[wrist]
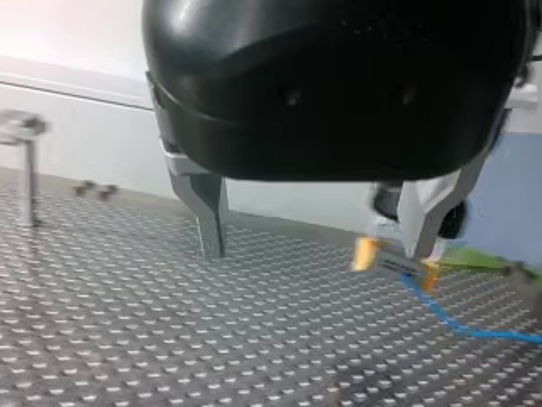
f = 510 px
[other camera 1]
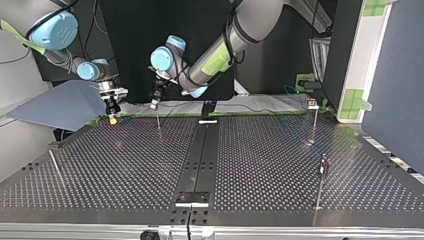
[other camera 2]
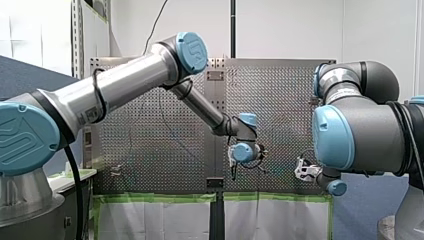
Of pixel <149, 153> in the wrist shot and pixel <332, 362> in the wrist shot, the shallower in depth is pixel <332, 362> in the wrist shot.
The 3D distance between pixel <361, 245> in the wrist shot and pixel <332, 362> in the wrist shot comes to 9.5 centimetres.
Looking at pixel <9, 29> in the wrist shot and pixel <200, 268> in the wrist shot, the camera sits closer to pixel <200, 268> in the wrist shot.
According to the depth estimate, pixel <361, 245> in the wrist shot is 41.7 centimetres from the camera.
